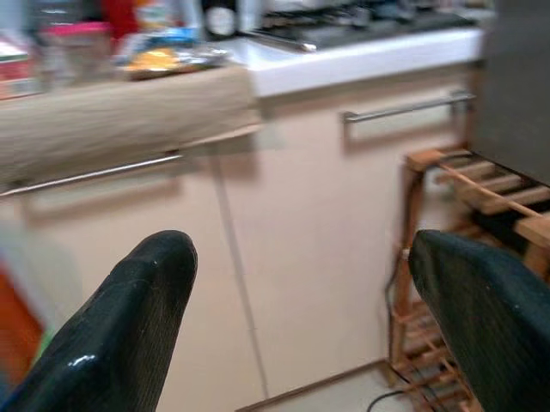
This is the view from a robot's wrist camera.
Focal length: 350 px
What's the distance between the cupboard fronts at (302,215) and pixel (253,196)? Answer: Roughly 89 mm.
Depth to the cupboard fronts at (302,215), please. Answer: About 562 mm from the camera.
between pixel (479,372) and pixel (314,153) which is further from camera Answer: Pixel (314,153) is deeper.
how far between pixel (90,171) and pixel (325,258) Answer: Somewhere around 394 mm.
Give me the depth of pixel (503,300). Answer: Roughly 64 mm from the viewpoint.
